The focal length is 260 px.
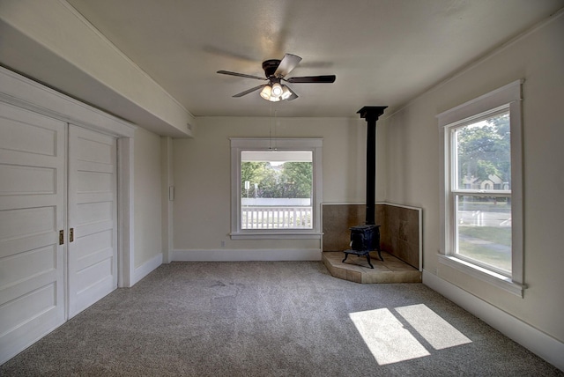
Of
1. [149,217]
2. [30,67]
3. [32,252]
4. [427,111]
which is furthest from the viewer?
[149,217]

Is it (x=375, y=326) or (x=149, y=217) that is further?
(x=149, y=217)

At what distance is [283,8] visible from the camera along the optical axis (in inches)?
74.7

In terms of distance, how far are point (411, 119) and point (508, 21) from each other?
2.04 meters

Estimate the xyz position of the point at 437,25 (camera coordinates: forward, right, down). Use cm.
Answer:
(212, 124, -130)

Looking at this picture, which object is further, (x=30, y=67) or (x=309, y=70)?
(x=309, y=70)

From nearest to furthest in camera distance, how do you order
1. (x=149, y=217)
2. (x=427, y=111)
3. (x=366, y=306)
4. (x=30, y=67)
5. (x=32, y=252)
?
1. (x=30, y=67)
2. (x=32, y=252)
3. (x=366, y=306)
4. (x=427, y=111)
5. (x=149, y=217)

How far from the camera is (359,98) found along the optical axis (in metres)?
3.90

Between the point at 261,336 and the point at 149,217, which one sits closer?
the point at 261,336

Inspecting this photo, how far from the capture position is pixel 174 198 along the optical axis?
193 inches

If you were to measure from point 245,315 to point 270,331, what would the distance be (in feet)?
1.39

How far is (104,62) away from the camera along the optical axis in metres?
2.29

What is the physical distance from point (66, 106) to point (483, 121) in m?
4.21

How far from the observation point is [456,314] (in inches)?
113

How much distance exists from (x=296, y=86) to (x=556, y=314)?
10.8 ft

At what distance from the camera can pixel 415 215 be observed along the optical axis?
394 cm

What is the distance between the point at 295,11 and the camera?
1.94 m

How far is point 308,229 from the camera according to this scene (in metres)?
4.99

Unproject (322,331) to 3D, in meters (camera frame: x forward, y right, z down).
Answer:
(2.55, 0.39, 1.38)

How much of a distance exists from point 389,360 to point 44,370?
8.81 ft

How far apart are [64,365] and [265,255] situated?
318 cm

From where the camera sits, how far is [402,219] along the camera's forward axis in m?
4.34

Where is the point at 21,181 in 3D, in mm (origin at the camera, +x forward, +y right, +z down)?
(2287, -2250, -65)
